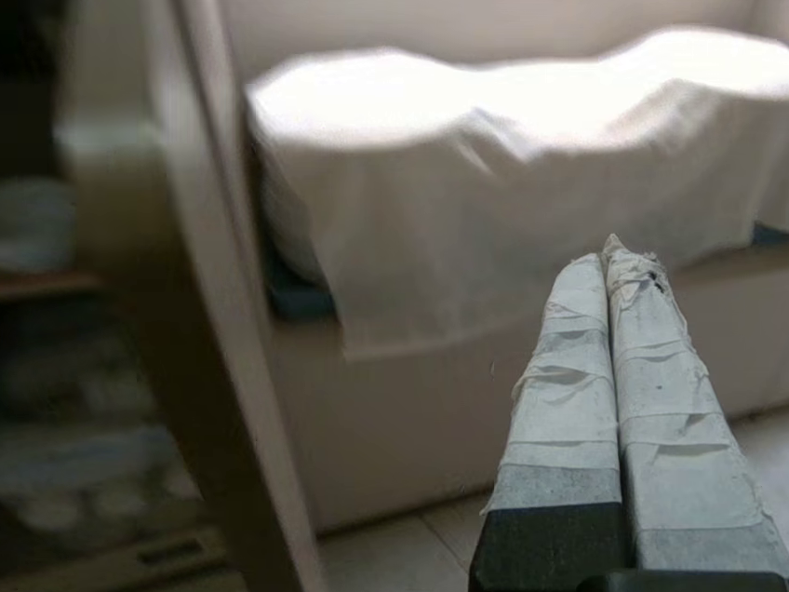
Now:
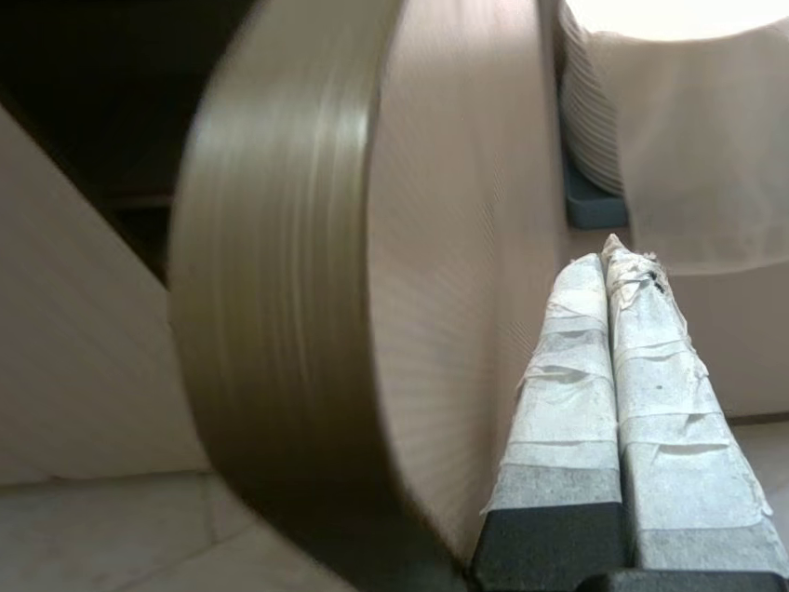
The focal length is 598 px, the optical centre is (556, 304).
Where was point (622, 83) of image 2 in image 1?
[310, 183]
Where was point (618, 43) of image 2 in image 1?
[301, 148]
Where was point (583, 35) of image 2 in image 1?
[271, 143]
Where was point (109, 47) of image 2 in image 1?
out of view
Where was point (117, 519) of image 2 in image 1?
out of view
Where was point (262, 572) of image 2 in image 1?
out of view
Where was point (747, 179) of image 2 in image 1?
[437, 263]
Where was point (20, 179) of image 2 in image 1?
out of view
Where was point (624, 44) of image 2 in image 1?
[308, 149]
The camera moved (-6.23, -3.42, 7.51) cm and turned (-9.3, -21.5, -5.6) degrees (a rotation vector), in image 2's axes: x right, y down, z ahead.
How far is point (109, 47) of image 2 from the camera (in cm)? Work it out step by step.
Same point in image 1: out of view, so can't triangulate
Depth by eye ≈ 80.6 cm
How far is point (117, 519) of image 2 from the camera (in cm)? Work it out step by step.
Same point in image 1: out of view, so can't triangulate
Depth by eye ≈ 96.0 cm
